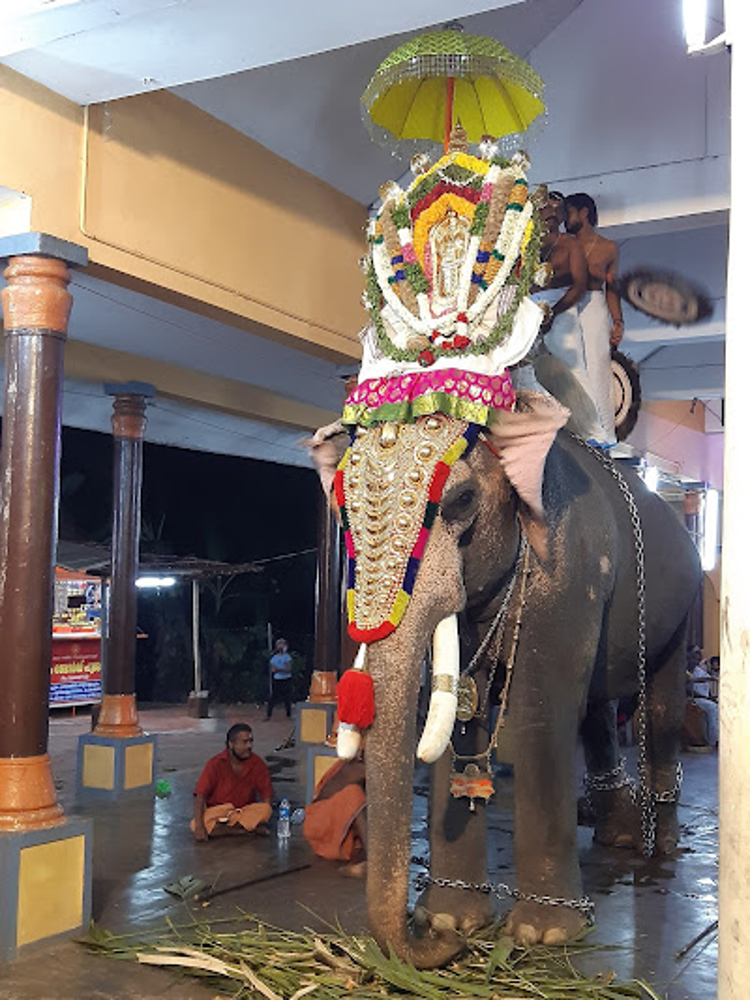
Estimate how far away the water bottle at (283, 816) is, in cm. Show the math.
Edges: (284, 798), (283, 840)
True span ≈ 25.0 cm
Span in pixels = sqrt((284 - 283)^2 + (840 - 798)^2) = 42 px
Focal length ≈ 1070 px
Depth = focal length * true span / span in pixels = 1070 * 25.0 / 42 = 636.9 cm
